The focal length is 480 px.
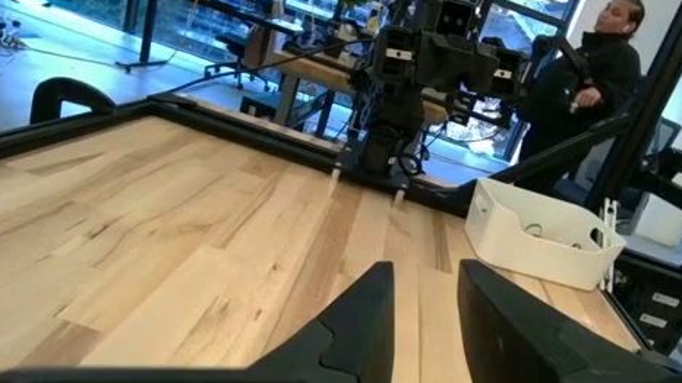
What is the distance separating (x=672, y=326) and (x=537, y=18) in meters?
4.076

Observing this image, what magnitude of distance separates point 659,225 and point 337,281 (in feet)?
14.207

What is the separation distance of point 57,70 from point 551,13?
410.1 centimetres

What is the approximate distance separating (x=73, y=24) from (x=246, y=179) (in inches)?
199.80

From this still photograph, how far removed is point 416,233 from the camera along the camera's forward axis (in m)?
0.650

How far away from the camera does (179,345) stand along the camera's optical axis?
0.340 m

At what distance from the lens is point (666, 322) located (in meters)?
0.756

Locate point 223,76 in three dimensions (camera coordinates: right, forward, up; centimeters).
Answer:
(-101.2, 426.4, 100.0)

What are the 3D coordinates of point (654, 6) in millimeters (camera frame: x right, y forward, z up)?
(2567, 3636, 1519)

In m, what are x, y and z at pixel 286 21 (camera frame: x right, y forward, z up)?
(-0.455, 4.118, 1.450)

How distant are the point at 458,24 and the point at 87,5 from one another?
202.71 inches

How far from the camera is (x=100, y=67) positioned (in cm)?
404.0

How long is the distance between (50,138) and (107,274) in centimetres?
27.2

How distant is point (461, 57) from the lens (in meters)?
0.542

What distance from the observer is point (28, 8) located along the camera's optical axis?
487.1cm

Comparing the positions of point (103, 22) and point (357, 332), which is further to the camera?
point (103, 22)

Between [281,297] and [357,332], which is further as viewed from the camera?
[281,297]

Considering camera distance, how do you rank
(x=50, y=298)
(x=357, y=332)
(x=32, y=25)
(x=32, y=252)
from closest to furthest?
(x=357, y=332)
(x=50, y=298)
(x=32, y=252)
(x=32, y=25)

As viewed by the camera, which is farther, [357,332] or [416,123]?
[416,123]

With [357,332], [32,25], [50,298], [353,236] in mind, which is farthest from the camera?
[32,25]

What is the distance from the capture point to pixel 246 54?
14.103 ft

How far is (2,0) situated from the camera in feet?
15.823

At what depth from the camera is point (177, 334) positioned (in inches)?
13.79
